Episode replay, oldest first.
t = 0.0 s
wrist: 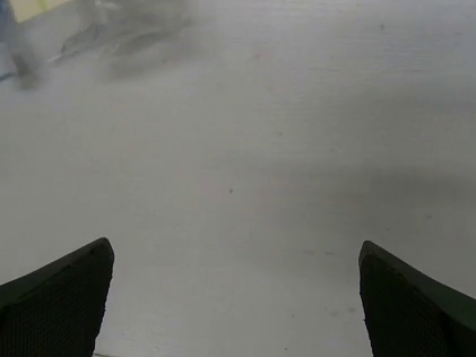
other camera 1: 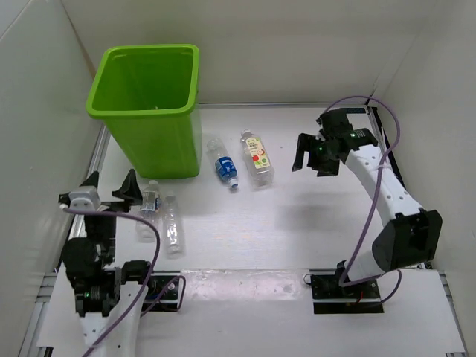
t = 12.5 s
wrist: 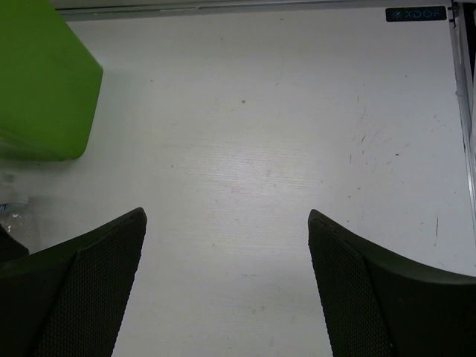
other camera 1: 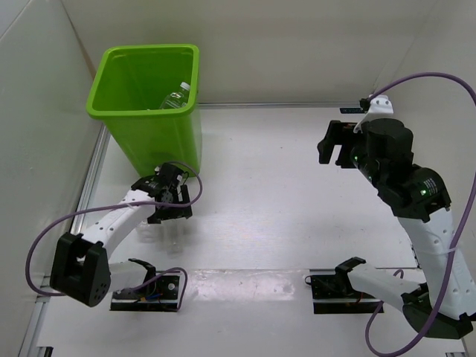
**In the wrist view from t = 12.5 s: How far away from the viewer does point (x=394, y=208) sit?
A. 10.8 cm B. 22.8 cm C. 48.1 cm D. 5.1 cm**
C.

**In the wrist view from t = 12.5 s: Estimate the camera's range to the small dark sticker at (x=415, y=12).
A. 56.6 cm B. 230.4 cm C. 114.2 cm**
A.

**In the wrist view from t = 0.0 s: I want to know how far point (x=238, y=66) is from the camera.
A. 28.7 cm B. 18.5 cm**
A.

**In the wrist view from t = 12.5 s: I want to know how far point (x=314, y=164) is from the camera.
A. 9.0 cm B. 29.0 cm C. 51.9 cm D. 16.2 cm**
C.

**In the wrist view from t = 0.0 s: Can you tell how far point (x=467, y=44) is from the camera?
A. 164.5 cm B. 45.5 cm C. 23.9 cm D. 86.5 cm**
C.

